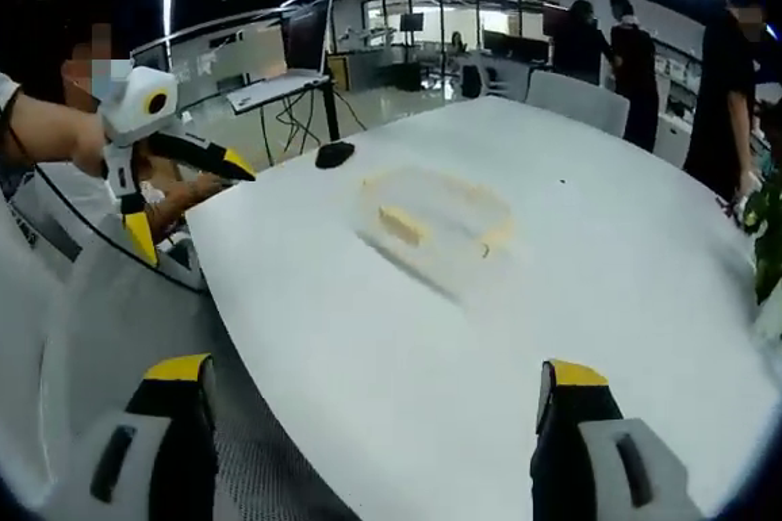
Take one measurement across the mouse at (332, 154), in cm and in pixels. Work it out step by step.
Real size ≈ 9.3 cm
Edge pixels: (315, 160), (355, 147)
Size in pixels = √((355 - 315)² + (160 - 147)²) = 42 px
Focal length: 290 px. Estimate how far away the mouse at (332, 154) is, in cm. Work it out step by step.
Depth = focal length × real size / size in pixels = 290 × 9.3 / 42 = 64.2 cm
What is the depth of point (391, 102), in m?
3.91
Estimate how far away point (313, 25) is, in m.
0.67
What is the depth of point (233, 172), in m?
0.29
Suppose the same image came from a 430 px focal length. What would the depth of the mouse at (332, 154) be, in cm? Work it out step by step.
Depth = focal length × real size / size in pixels = 430 × 9.3 / 42 = 95.2 cm
